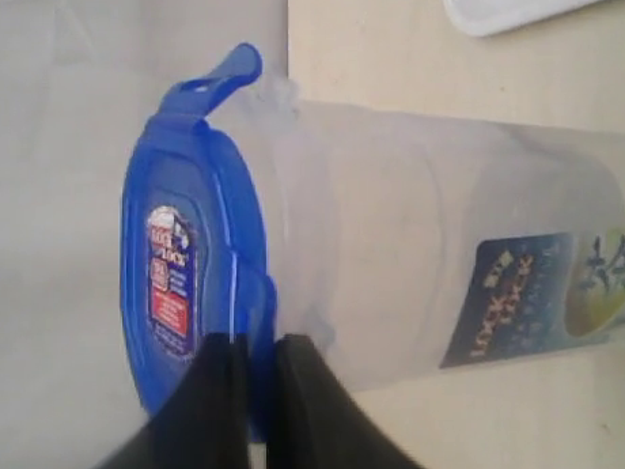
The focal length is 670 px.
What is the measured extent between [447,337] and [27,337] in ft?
1.206

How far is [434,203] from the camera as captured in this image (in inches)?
6.03

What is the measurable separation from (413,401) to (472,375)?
5.6cm

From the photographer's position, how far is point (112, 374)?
18.62 inches

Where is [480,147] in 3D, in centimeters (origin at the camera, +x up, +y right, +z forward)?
(2.1, 4.1, 16.9)

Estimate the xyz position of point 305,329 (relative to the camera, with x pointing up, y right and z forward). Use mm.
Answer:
(-20, -2, 140)

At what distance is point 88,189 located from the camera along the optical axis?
46.7 cm

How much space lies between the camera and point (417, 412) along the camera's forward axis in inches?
14.82

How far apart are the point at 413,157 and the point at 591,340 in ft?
0.264

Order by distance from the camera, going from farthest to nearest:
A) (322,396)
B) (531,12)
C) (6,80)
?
(6,80)
(531,12)
(322,396)

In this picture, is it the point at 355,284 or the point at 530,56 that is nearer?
the point at 355,284

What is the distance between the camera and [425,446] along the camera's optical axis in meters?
0.369

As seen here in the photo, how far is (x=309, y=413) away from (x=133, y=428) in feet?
1.410

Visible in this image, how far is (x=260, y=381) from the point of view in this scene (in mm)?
99

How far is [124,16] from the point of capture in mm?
475

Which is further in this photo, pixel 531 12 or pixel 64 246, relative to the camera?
pixel 64 246

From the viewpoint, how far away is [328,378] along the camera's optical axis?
10.0 centimetres

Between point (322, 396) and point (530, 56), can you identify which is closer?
point (322, 396)

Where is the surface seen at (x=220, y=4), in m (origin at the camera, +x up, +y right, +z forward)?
(0.173, -0.069, 0.504)

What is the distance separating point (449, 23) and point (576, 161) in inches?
7.21

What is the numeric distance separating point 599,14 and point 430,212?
158 millimetres

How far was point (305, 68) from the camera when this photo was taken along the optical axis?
488 millimetres

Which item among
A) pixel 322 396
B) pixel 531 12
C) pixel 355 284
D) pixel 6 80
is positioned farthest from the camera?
pixel 6 80
